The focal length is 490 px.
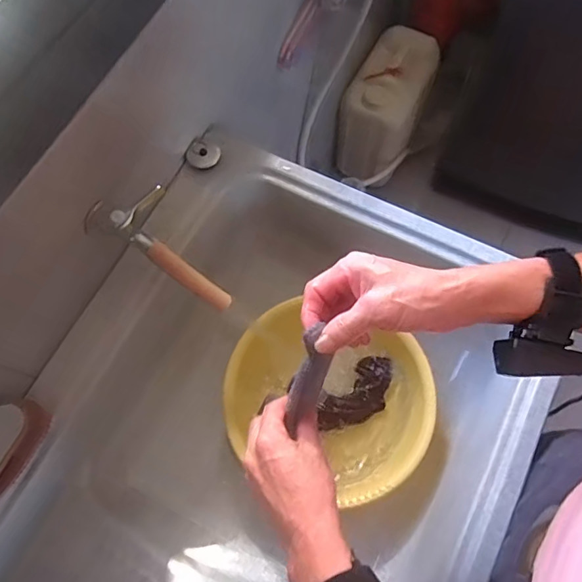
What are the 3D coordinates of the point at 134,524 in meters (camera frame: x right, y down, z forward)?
(-0.205, 0.305, 0.638)

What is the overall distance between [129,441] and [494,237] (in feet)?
4.374

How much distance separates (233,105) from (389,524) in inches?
37.72

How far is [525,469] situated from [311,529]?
0.285 m

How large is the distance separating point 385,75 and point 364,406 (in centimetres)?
87.8

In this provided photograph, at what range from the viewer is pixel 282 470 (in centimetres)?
41.4

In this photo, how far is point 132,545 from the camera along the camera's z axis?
617 millimetres

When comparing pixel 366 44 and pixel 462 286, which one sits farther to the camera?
pixel 366 44

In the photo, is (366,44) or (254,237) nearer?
(254,237)

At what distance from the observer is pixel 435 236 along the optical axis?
2.088 feet

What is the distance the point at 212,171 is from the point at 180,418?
0.386 meters

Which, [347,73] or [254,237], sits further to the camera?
[347,73]

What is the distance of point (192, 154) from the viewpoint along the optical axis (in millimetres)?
678

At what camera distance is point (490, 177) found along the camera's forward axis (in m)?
1.342

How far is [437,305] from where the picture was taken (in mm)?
377

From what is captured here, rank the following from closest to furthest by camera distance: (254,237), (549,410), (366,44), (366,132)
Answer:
(549,410) < (254,237) < (366,44) < (366,132)

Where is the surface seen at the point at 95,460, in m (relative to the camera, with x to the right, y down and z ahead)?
(-0.268, 0.232, 0.670)

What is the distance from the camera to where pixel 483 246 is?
0.626 metres

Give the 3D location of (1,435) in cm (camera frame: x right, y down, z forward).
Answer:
(-31.6, 15.8, 53.4)

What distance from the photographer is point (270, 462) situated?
1.377 ft

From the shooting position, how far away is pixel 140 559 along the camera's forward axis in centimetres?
61.1

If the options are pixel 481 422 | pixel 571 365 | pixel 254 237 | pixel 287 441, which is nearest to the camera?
pixel 571 365

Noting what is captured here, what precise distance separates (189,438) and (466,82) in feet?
4.503
